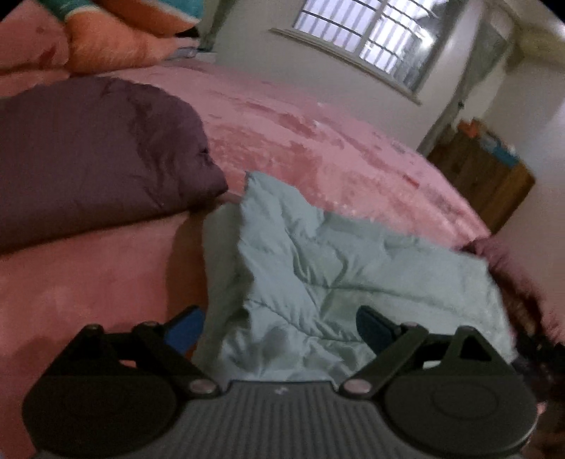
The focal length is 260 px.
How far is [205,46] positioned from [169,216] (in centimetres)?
225.0

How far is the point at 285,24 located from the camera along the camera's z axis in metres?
1.643

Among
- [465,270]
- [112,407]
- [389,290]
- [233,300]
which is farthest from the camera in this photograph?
[465,270]

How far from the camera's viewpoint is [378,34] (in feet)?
5.602

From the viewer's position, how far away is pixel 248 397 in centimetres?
5.6

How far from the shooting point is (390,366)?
6.8 centimetres

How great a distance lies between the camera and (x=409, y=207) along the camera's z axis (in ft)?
1.829

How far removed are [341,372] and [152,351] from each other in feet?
0.438

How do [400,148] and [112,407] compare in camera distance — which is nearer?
[112,407]

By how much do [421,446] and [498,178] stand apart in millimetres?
2144

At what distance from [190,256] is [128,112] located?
20.9 cm

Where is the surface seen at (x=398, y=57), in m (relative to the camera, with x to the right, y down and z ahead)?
(1.075, -1.819, 1.833)

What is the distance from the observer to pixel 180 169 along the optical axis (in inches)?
9.53

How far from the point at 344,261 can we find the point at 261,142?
13.63 inches

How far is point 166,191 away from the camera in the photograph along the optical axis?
0.234 meters

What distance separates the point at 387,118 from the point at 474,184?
1.022 metres

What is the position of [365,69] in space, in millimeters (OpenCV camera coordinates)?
(714, -1592, 1856)

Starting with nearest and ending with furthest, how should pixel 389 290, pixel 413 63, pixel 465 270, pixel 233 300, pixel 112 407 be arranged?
pixel 112 407
pixel 233 300
pixel 389 290
pixel 465 270
pixel 413 63

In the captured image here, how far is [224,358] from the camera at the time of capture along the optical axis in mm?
141

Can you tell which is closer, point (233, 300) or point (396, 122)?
point (233, 300)

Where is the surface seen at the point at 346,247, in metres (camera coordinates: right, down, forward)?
(0.063, -0.003, 0.267)

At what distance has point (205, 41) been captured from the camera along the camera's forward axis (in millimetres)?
1632

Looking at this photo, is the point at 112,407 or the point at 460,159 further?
the point at 460,159
